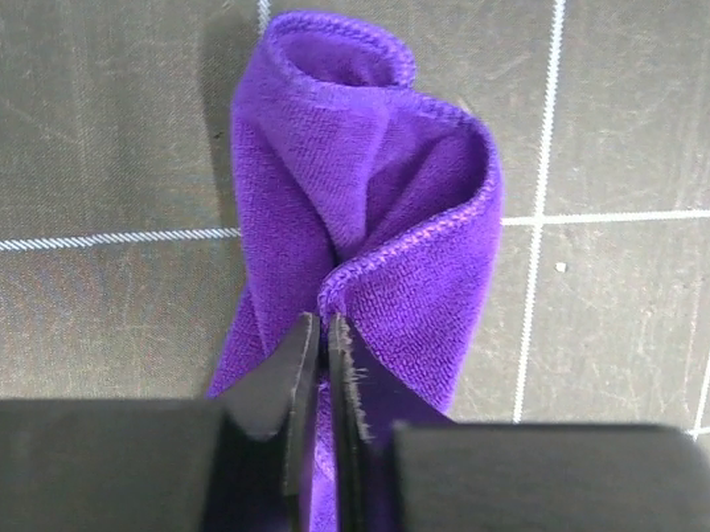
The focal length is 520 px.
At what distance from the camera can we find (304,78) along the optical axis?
0.128 m

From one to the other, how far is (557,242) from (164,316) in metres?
0.151

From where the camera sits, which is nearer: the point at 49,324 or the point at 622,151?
the point at 49,324

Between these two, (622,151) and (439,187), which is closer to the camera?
(439,187)

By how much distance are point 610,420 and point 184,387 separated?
0.189 meters

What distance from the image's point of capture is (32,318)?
15.5 cm

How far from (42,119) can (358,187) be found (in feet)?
0.305

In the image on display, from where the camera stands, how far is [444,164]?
15.9cm

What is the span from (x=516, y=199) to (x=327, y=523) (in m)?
0.143

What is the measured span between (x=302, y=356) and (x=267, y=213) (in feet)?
0.182

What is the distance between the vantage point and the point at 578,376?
0.748 ft

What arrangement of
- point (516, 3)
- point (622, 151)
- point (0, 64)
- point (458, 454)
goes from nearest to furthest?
point (458, 454) → point (0, 64) → point (516, 3) → point (622, 151)

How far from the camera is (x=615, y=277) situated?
22.1cm

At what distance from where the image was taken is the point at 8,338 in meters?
0.154

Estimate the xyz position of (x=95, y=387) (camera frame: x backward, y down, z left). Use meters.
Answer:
(-0.166, 0.040, 0.086)

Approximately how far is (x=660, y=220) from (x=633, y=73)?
0.203 feet

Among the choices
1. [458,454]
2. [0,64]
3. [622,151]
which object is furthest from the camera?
[622,151]

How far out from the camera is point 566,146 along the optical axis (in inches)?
7.84

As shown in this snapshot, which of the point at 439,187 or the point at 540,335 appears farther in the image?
the point at 540,335

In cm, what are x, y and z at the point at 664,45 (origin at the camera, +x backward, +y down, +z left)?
(-20.2, -8.4, -11.8)

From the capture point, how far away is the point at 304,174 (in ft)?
0.466

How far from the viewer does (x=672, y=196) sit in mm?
220

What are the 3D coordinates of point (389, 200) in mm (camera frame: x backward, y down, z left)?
(-163, -20, -11)
